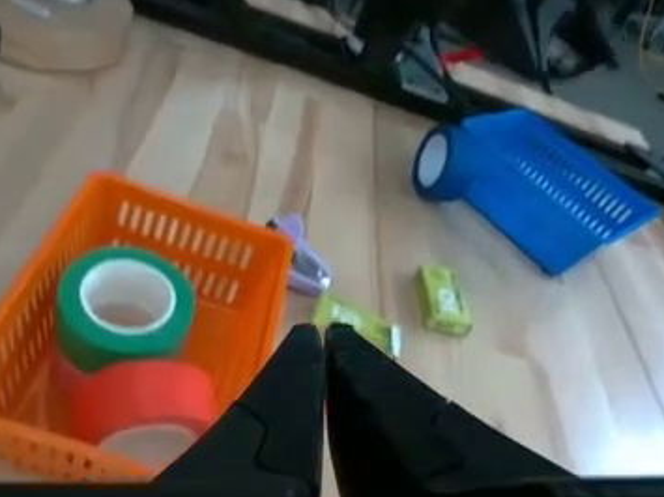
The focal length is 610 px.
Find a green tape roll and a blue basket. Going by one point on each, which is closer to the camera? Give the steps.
Green tape roll: at (124, 294), depth ≈ 28.0 cm
Blue basket: at (502, 163), depth ≈ 48.7 cm
Compare the depths: 28.0 < 48.7
Closer: green tape roll
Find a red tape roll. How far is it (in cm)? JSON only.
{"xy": [141, 404], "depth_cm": 22.6}
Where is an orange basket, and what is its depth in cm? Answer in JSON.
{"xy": [232, 256], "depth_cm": 33.4}
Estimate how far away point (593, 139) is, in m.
0.68
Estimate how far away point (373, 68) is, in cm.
60.4
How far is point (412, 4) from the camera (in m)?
0.56
